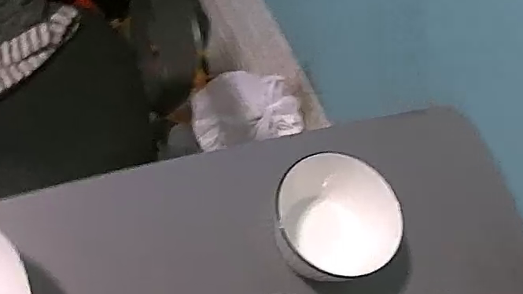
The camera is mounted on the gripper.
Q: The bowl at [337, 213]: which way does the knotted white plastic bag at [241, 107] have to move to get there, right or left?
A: right
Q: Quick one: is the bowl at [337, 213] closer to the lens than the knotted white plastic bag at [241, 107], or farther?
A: closer
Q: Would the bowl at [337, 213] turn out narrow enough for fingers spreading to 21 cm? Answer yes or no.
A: yes
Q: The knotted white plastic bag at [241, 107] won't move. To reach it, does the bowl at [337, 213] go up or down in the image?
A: up
